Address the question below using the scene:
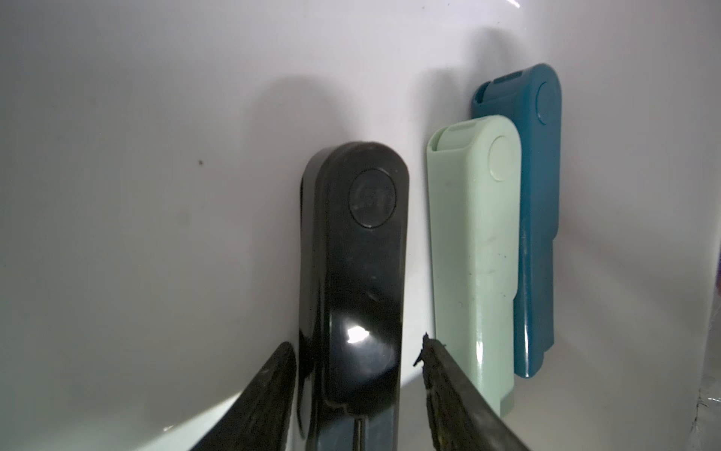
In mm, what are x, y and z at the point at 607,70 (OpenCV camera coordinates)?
(101, -55, 102)

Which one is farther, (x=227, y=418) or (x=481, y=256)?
(x=481, y=256)

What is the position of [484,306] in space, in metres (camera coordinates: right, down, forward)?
(0.051, 0.035, 0.104)

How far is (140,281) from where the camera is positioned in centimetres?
7.1

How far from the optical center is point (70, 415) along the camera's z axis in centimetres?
6.8

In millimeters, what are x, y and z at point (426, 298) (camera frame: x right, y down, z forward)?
(32, 37, 122)

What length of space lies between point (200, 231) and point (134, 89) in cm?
3.7

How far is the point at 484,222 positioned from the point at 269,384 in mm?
89

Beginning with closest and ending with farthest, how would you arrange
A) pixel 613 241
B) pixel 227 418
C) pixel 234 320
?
pixel 227 418
pixel 234 320
pixel 613 241

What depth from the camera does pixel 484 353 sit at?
0.356 feet

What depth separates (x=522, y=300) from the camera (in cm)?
11.6

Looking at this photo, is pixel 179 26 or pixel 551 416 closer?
pixel 179 26

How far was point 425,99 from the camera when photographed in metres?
0.104

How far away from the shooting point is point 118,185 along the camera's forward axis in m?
0.065

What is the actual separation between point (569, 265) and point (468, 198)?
0.274 ft

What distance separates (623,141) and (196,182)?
0.160 meters

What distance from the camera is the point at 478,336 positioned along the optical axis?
10.6 cm

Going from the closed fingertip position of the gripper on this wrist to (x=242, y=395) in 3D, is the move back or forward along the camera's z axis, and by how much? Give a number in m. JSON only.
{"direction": "back", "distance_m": 0.027}

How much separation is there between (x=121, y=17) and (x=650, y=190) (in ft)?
0.594

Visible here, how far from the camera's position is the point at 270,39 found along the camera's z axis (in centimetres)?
7.5

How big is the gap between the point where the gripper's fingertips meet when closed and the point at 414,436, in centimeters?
7.0

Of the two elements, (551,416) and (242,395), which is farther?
(551,416)

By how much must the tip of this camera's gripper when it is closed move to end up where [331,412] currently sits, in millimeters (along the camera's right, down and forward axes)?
(-8, 1, -25)

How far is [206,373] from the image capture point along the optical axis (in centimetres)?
8.2

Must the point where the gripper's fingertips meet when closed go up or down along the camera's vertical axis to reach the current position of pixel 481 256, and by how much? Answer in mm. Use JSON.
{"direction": "up", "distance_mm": 35}

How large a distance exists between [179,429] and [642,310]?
188 mm

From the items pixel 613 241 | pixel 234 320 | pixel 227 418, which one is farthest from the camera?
pixel 613 241
